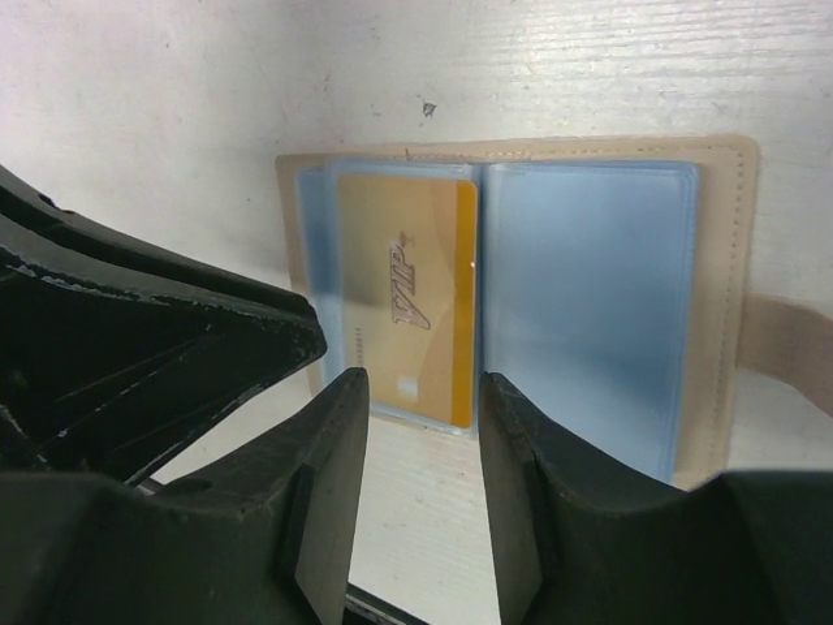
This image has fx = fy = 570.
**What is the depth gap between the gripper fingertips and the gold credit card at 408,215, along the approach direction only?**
around 70 mm

